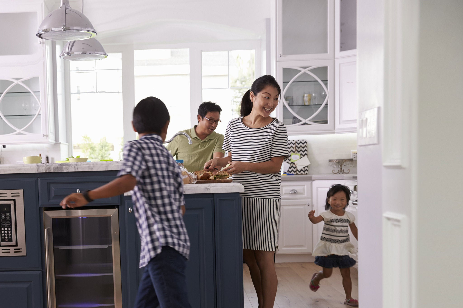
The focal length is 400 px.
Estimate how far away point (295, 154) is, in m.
4.516
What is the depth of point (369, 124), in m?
1.249
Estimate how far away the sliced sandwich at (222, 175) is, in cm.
225.4
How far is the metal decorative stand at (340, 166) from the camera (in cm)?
448.4
